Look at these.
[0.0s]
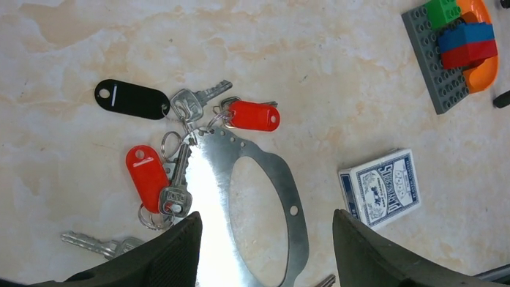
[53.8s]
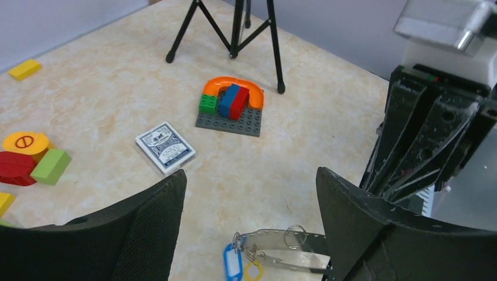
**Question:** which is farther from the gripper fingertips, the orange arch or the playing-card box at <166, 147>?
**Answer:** The orange arch.

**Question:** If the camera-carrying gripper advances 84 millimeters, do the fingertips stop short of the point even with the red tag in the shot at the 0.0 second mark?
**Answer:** No.

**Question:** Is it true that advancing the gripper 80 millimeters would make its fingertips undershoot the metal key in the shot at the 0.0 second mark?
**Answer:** No.

